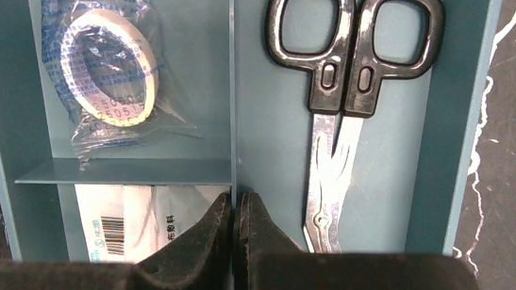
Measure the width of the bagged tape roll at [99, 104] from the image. about 36 millimetres
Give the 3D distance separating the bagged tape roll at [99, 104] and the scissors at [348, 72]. about 88 millimetres
